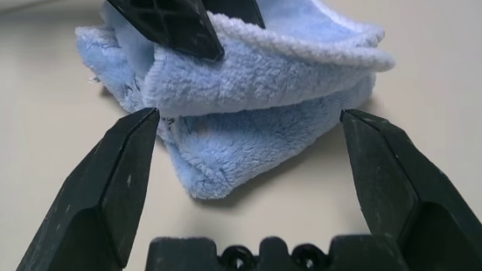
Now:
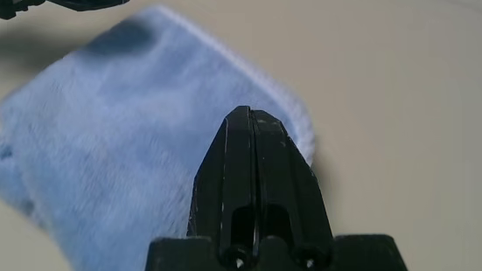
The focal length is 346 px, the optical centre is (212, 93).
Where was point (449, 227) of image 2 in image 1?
[470, 200]
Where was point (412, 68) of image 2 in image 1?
[473, 65]
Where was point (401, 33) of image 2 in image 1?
[470, 32]
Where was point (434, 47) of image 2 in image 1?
out of view
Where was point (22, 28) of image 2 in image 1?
out of view
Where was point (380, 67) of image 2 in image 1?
[441, 58]
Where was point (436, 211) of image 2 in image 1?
[462, 186]
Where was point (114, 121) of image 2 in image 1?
hidden
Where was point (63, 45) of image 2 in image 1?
out of view
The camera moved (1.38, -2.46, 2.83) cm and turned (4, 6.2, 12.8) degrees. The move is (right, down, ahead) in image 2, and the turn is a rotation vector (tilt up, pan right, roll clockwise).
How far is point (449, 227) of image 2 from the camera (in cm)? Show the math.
In image 1: (470, 200)
Lens distortion: small
Without the rotation = (470, 200) rotated by (-4, -6.2, -12.8) degrees = (438, 165)
Shift in y = 165 - 227 = -62 px
Pixels from centre = 165 - 93 = 72 px
Depth = (focal length × move down - pixels from centre × move ahead) / shift = (346 × (-2.46) - 72 × 2.83) / (-62) = (-851.16 - 203.76) / (-62) = -1054.92 / (-62) = 17.0 cm
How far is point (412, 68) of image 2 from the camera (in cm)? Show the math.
In image 1: (473, 65)
Lens distortion: small
Without the rotation = (473, 65) rotated by (-4, -6.2, -12.8) degrees = (408, 41)
Shift in y = 41 - 68 = -27 px
Pixels from centre = 41 - 93 = -52 px
Depth = (focal length × move down - pixels from centre × move ahead) / shift = (346 × (-2.46) - (-52) × 2.83) / (-27) = (-851.16 - (-147.16)) / (-27) = -704 / (-27) = 26.1 cm
